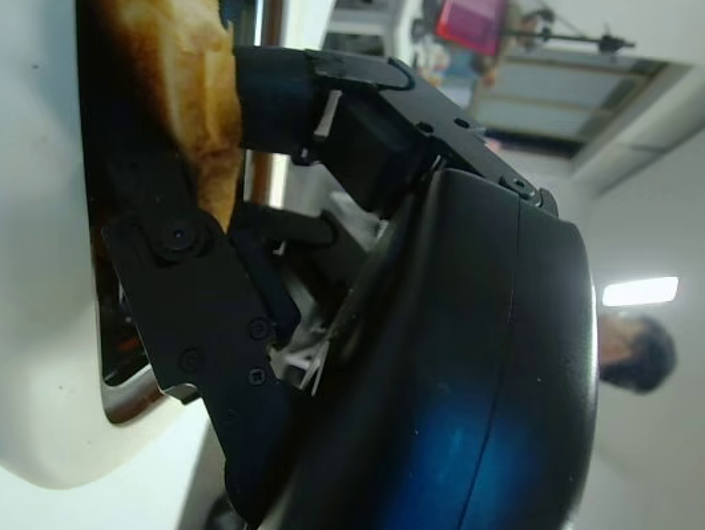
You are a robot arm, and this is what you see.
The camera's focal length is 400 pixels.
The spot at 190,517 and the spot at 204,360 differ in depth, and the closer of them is the spot at 204,360.
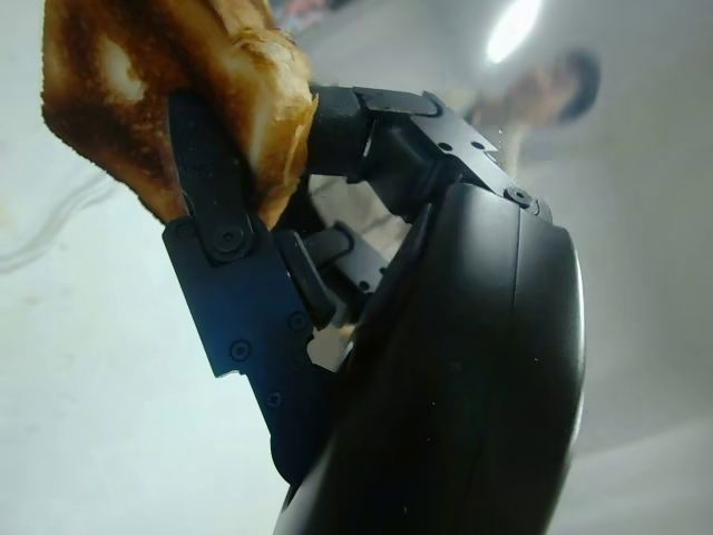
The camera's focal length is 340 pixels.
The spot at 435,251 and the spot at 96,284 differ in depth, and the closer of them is the spot at 435,251.
